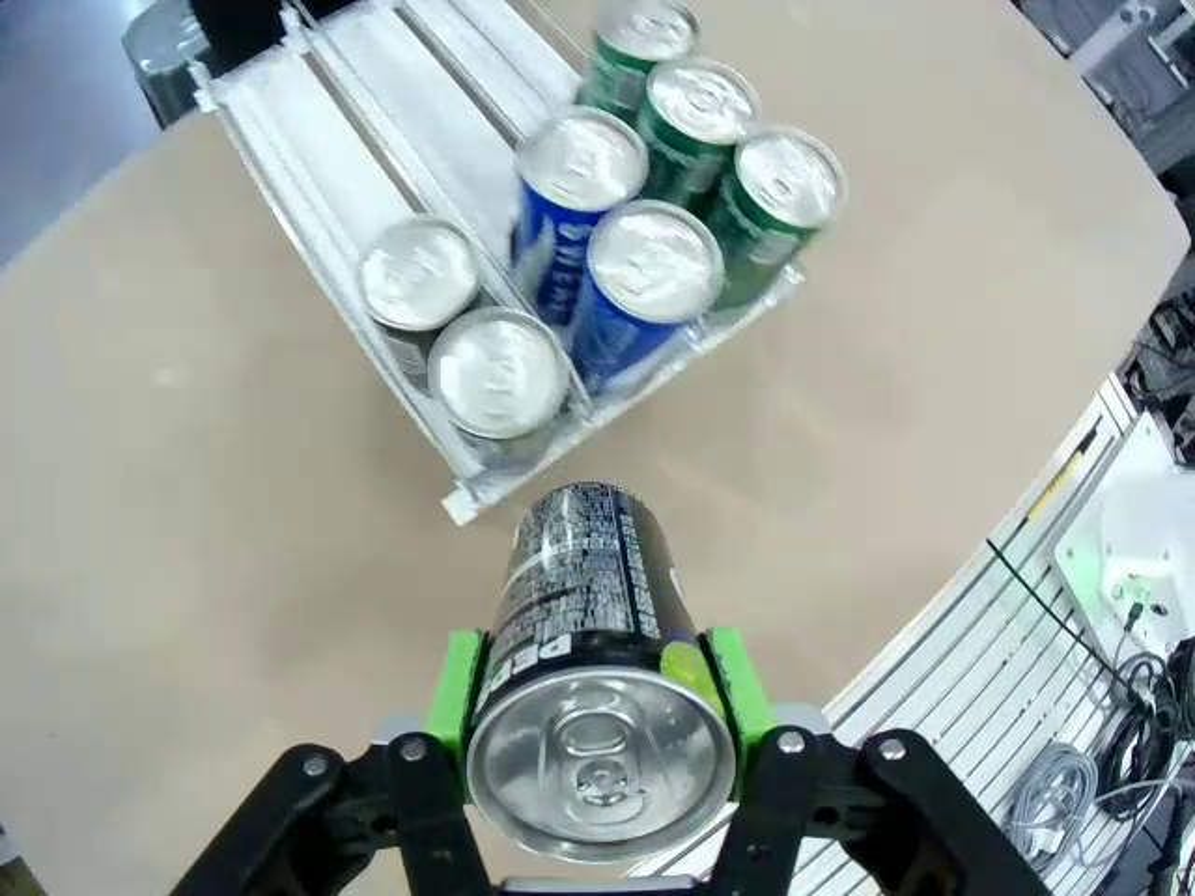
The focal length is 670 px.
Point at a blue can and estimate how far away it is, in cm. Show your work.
Location: (654, 262)
Opposite edges: (592, 241), (670, 336)
Size in the image = √((670 − 592)² + (336 − 241)²) = 123 px
Actual size ≈ 4.8 cm
Depth = focal length × actual size ÷ size in the image = 670 × 4.8 ÷ 123 = 26.1 cm
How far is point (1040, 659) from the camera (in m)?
0.544
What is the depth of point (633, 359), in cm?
30.3
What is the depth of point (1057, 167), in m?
0.479
